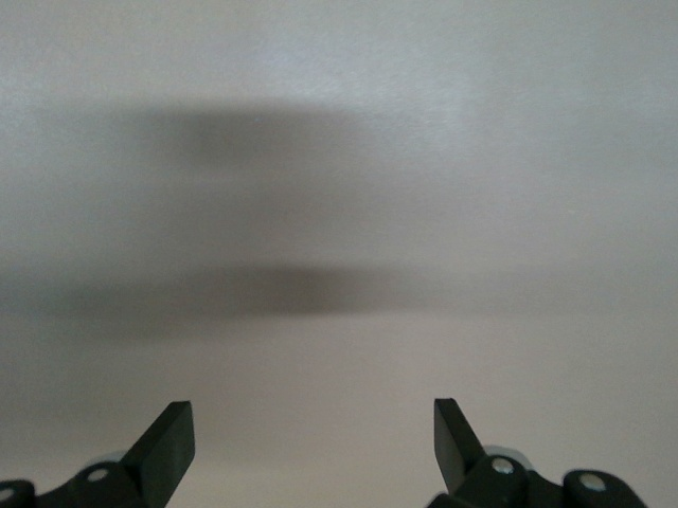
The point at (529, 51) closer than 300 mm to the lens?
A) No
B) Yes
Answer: B
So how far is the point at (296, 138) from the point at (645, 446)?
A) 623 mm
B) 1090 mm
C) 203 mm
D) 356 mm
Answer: D
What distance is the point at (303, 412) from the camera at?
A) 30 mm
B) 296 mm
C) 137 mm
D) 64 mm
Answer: B
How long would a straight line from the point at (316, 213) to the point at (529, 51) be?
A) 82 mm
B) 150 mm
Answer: B
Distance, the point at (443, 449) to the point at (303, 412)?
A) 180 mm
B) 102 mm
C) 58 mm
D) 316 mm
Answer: A
